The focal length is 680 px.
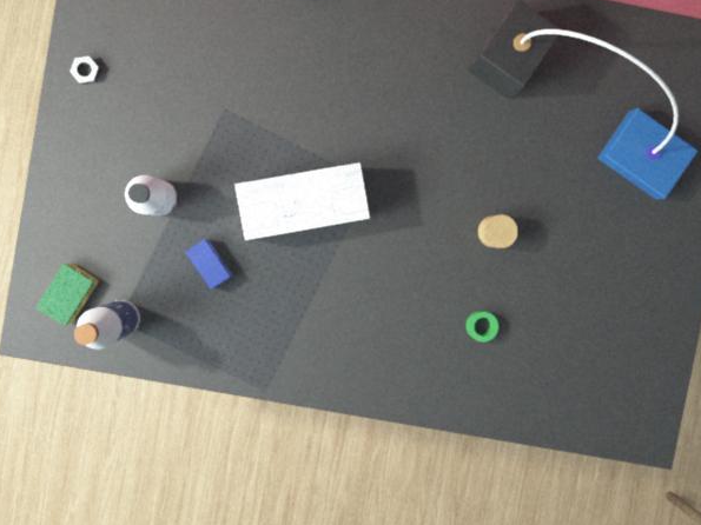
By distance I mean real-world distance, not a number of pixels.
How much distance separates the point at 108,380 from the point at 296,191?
122.1 cm

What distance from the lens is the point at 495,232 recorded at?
111.4 cm

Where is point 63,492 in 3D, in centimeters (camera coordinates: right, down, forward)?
(-84.9, 68.0, 201.2)

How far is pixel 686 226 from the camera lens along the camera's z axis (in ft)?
3.855

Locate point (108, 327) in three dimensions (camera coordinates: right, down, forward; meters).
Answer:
(-0.352, 0.095, 0.994)

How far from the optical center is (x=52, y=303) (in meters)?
1.098

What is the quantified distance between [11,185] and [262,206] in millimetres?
1243

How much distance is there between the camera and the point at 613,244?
3.840 ft

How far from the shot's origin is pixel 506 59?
105.1 centimetres

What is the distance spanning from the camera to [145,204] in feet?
3.333

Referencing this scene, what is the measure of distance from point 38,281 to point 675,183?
1.065 meters

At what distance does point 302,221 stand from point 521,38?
43.6 centimetres

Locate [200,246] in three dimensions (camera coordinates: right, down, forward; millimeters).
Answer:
(-242, -26, 1104)

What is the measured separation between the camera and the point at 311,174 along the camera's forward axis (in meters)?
1.060

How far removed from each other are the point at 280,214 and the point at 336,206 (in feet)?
0.285

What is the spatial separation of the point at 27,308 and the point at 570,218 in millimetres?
921

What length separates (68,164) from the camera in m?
1.120

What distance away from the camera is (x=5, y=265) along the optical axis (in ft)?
6.475
